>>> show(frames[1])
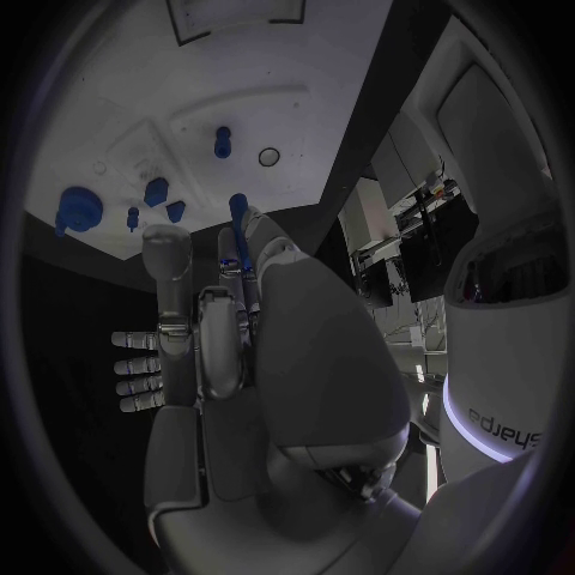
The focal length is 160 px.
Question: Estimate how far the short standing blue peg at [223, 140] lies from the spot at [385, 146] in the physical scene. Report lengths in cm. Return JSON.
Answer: {"estimate_cm": 112.1}

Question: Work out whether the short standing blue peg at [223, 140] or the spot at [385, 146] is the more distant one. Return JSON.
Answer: {"estimate": "spot at [385, 146]"}

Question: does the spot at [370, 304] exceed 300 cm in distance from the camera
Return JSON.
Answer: {"estimate": false}

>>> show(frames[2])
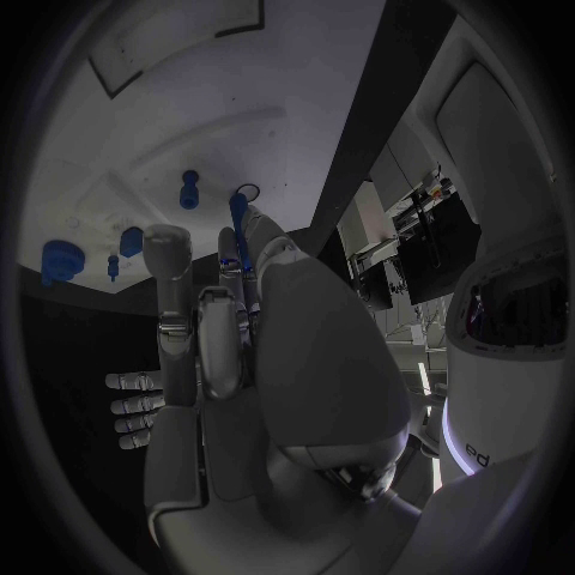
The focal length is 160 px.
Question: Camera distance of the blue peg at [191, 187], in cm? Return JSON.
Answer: {"estimate_cm": 9.1}

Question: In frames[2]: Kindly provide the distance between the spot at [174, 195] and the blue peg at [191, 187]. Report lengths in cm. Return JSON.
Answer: {"estimate_cm": 2.8}

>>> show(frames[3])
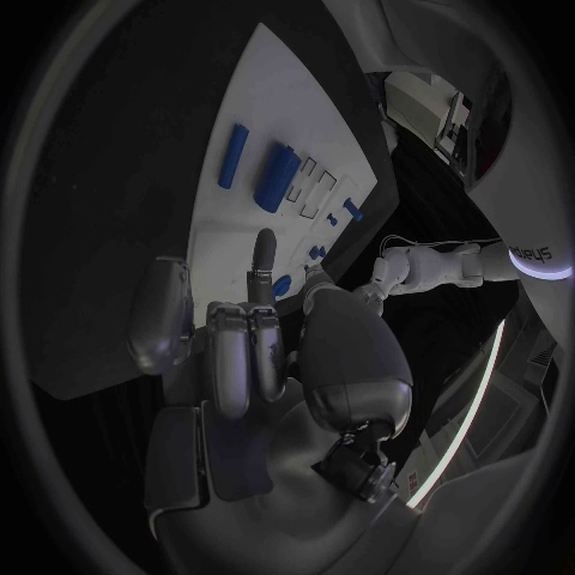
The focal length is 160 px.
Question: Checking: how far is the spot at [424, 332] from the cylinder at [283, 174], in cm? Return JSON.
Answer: {"estimate_cm": 122.7}

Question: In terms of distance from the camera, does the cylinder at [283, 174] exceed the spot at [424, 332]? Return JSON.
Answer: {"estimate": false}

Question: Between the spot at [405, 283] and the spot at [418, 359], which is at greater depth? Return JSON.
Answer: {"estimate": "spot at [418, 359]"}

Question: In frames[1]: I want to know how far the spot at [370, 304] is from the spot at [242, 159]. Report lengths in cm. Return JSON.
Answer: {"estimate_cm": 165.3}

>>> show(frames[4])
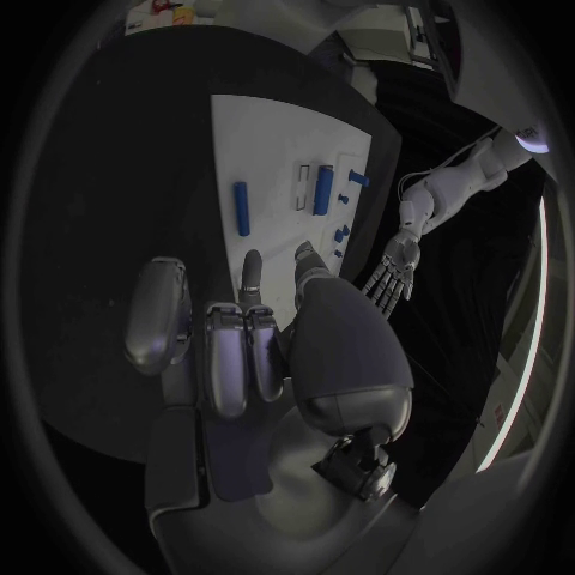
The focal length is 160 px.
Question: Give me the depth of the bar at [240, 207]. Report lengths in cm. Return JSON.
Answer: {"estimate_cm": 16.6}

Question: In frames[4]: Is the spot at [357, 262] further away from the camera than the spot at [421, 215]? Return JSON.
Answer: {"estimate": true}

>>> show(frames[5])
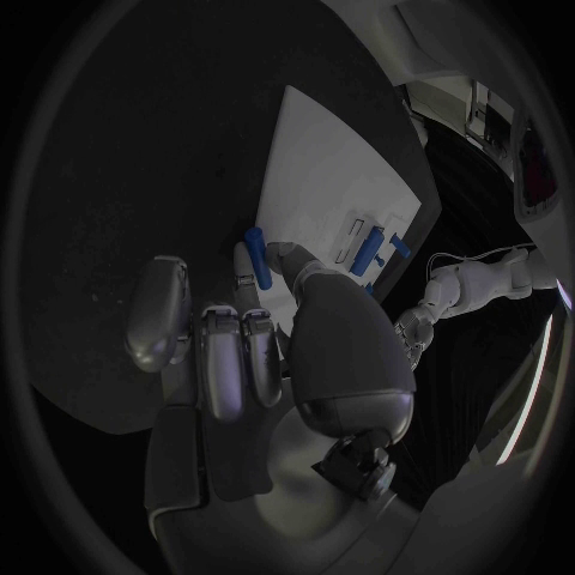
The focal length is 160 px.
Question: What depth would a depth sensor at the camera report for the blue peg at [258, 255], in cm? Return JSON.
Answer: {"estimate_cm": 13.0}

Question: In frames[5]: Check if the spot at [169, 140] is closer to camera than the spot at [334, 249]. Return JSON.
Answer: {"estimate": true}

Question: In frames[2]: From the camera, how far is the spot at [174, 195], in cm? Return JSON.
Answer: {"estimate_cm": 10.4}

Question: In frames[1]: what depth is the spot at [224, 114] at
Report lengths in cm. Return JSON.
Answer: {"estimate_cm": 9.3}

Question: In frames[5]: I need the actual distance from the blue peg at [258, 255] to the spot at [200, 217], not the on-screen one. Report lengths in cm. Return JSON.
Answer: {"estimate_cm": 5.1}

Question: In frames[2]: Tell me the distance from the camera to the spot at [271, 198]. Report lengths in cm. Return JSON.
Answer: {"estimate_cm": 15.3}

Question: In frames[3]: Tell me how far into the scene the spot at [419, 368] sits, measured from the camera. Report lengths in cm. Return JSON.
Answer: {"estimate_cm": 83.8}

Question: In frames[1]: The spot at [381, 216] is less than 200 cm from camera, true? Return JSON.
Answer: {"estimate": true}

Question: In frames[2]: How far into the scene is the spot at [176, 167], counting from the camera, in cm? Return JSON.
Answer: {"estimate_cm": 8.4}

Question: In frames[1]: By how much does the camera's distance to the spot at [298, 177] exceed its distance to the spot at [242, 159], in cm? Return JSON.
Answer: {"estimate_cm": 5.0}

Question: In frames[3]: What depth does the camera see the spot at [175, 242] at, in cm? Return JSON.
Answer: {"estimate_cm": 16.5}

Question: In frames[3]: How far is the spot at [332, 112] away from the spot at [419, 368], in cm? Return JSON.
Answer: {"estimate_cm": 130.0}

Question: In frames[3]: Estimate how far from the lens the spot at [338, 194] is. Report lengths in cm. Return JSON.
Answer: {"estimate_cm": 27.5}

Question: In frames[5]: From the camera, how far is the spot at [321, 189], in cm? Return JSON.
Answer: {"estimate_cm": 13.6}

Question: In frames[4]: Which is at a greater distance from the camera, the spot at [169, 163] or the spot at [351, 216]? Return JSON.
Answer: {"estimate": "spot at [351, 216]"}

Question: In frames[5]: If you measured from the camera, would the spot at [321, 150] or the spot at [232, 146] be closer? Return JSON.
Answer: {"estimate": "spot at [232, 146]"}

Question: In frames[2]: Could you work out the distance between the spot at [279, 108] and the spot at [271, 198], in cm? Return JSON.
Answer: {"estimate_cm": 7.8}

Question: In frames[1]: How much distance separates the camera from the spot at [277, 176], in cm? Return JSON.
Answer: {"estimate_cm": 17.5}

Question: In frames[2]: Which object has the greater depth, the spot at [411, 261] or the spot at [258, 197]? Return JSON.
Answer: {"estimate": "spot at [411, 261]"}

